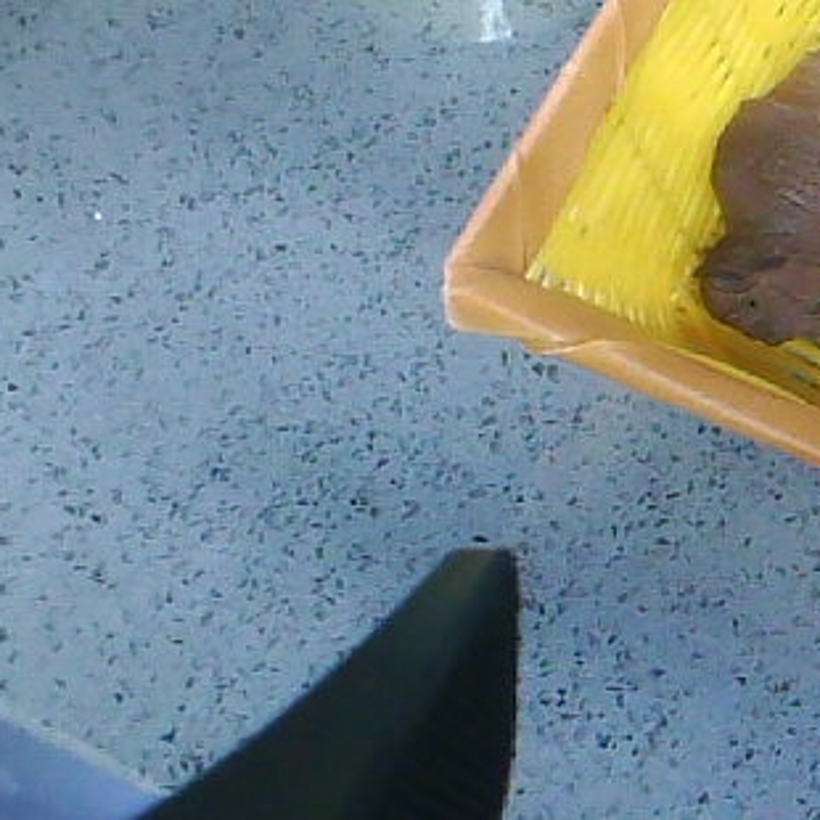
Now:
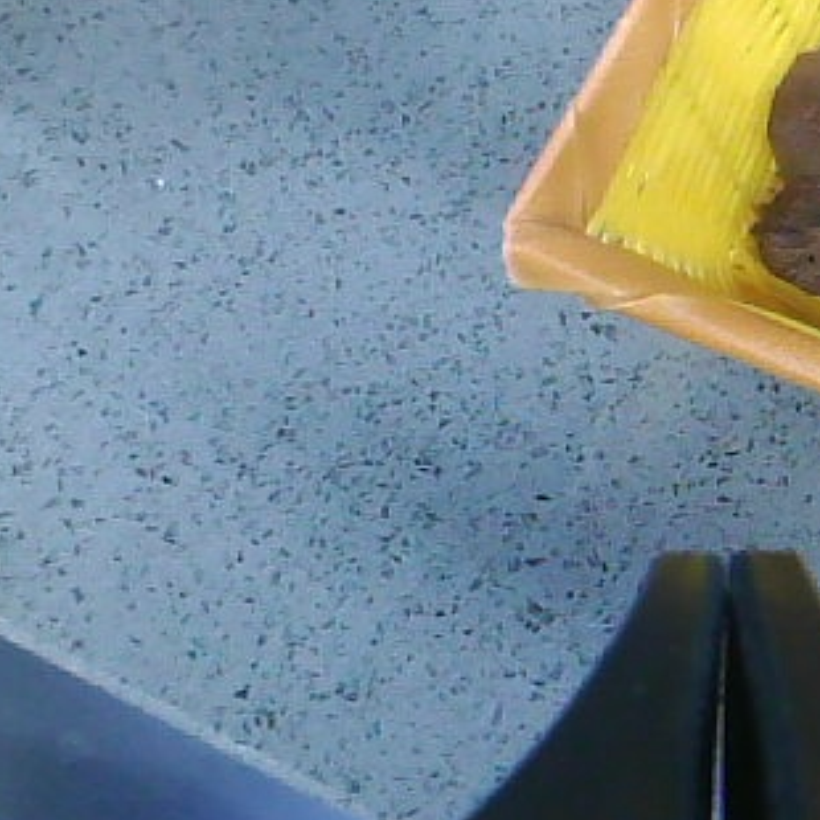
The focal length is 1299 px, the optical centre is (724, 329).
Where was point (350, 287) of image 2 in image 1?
[289, 324]
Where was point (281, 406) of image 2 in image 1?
[216, 443]
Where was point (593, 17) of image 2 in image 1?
[541, 58]
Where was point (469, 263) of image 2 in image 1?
[410, 301]
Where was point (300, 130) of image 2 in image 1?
[242, 165]
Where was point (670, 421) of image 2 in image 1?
[610, 463]
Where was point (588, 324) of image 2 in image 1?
[530, 364]
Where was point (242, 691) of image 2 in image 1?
[168, 734]
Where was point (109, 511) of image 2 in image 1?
[36, 550]
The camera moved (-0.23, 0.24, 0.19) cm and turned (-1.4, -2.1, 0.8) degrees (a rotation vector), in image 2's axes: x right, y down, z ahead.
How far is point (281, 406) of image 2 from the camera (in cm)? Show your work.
In image 1: (216, 443)
Lens distortion: small
With the camera's turn undone = (216, 443) rotated by (1.4, 2.1, -0.8) degrees = (272, 416)
Parallax in y = 416 - 406 = 10 px
Pixels from centre = 416 - 329 = 87 px
Depth = (focal length * move down - pixels from centre * move ahead) / parallax = (1299 * 0.24 - 87 * 0.19) / 10 = (311.76 - 16.53) / 10 = 295.23 / 10 = 29.5 cm
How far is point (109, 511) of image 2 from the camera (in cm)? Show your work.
In image 1: (36, 550)
Lens distortion: too large to triangulate
Estimated depth ≈ 29.0 cm
